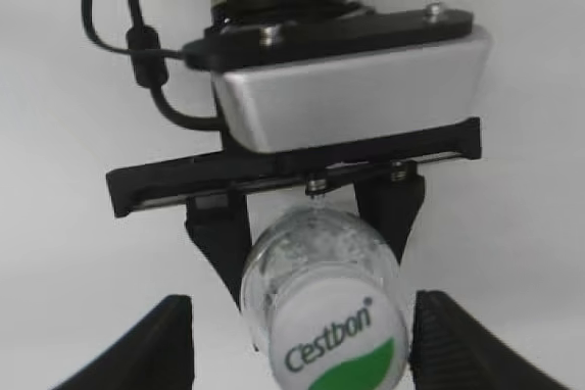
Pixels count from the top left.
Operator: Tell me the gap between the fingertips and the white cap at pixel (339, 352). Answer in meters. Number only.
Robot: 0.015
